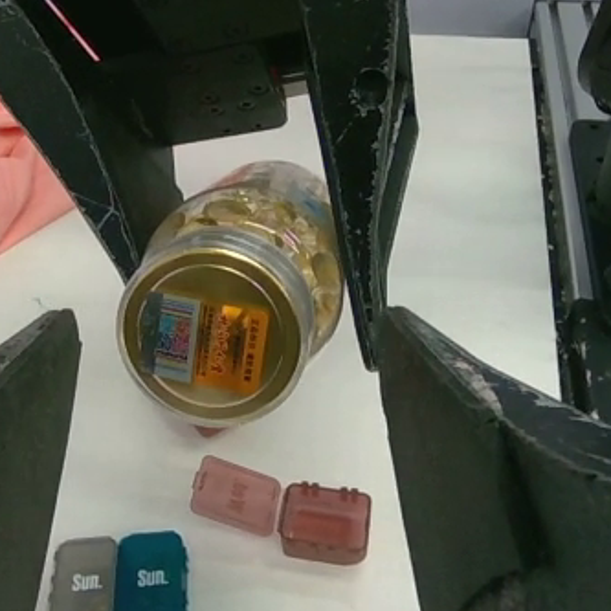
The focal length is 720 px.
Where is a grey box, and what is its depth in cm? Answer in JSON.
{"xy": [85, 562], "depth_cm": 30.6}
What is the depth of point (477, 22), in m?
0.700
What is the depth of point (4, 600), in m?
0.099
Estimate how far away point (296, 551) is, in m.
0.314
